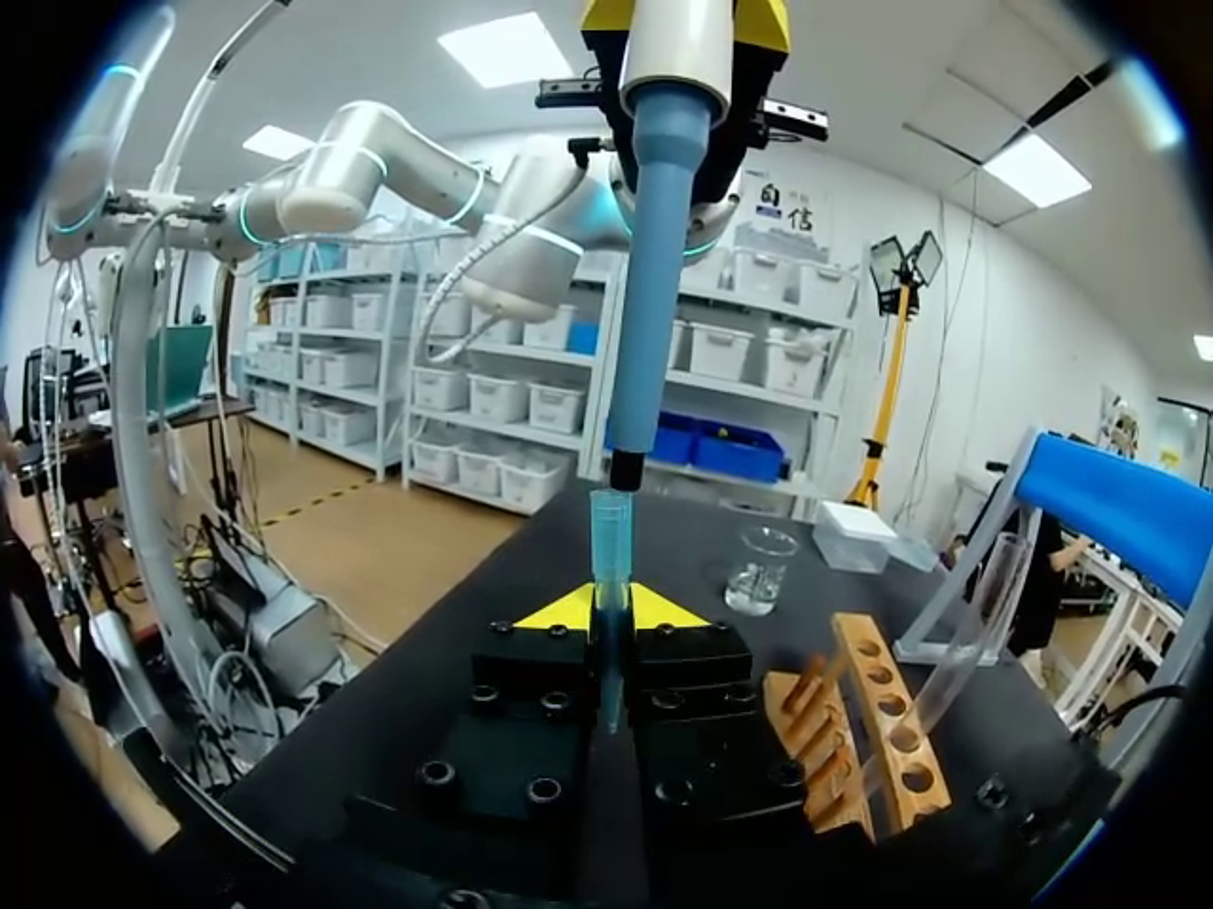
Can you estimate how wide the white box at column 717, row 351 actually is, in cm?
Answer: 25.6 centimetres.
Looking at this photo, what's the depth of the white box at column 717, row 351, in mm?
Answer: 1766 millimetres.
